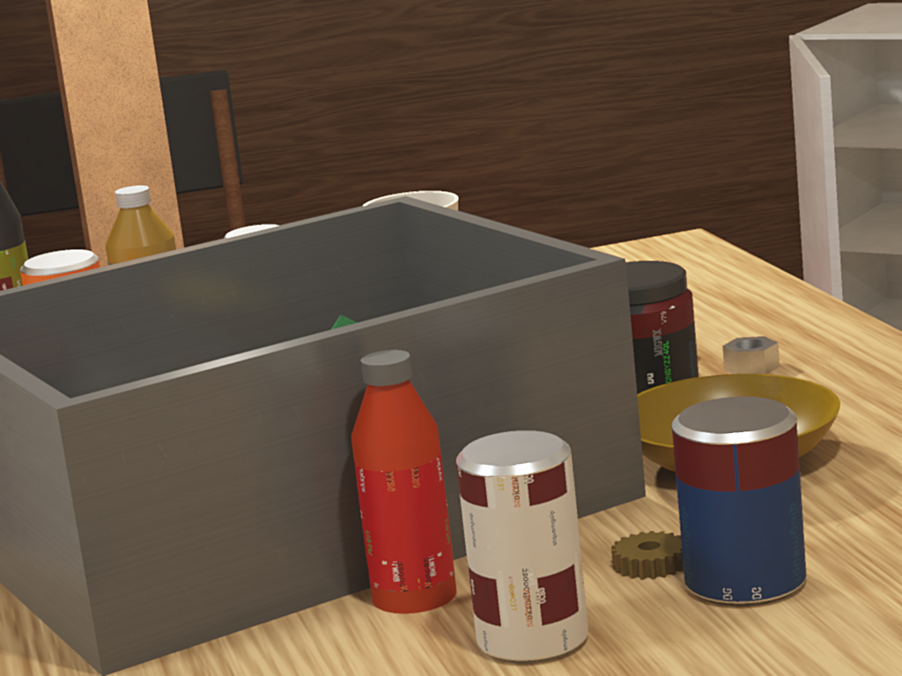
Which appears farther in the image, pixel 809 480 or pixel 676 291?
pixel 676 291

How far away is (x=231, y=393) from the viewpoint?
1.25 m

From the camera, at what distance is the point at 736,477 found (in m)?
1.21

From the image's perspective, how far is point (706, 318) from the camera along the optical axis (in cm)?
181.2

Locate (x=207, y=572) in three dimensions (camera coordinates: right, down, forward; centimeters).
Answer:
(-14.8, 14.3, 126.4)

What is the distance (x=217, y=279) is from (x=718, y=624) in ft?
1.68

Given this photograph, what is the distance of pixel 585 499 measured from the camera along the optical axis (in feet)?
4.59

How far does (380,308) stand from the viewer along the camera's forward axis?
1.62 m

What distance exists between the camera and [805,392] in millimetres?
1499

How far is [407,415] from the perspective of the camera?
125.4cm

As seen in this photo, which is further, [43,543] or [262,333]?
[262,333]

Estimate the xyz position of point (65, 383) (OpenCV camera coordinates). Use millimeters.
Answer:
(-279, 33, 1501)

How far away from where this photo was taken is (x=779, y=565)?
4.038 feet

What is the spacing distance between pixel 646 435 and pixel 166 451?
40.4 cm

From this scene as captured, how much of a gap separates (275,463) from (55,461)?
0.445ft

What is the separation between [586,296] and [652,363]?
0.22m

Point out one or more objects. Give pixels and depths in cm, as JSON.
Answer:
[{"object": "can", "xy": [740, 500], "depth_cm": 121.4}]

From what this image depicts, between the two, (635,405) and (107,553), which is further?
(635,405)
